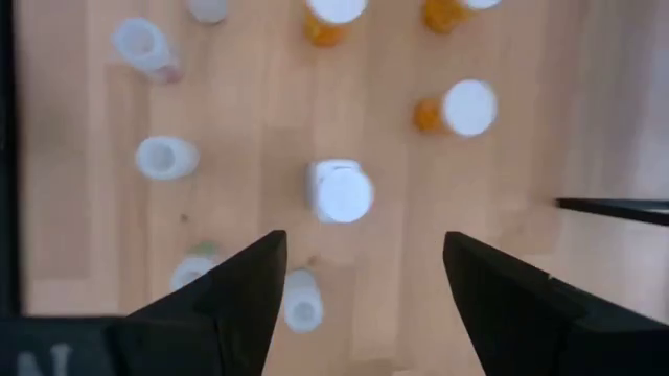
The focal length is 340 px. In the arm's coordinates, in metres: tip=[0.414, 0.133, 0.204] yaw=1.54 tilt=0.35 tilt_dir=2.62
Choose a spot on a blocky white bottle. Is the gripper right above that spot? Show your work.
Blocky white bottle: pixel (340, 192)
Spot straight below the gripper: (317, 205)
Offset right in the picture ≈ 0.016 m
Offset up in the picture ≈ 0.008 m
Picture right, in the arm's axes = (cos(yaw), sin(yaw)) = (cos(1.54), sin(1.54)) = (0.031, 1.000)
Picture up, in the arm's axes = (-sin(yaw), cos(yaw)) = (-1.000, 0.031)
Move = offset right * picture right + offset up * picture up = 0.016 * (0.031, 1.000) + 0.008 * (-1.000, 0.031) = (-0.008, 0.016) m
New position = tip + move = (0.414, 0.133) + (-0.008, 0.016) = (0.406, 0.149) m
Length of the move = sqrt((-0.008)^2 + 0.016^2) = 0.018 m
Lined up (within 0.02 m)? 0.018 < 0.02, so yes
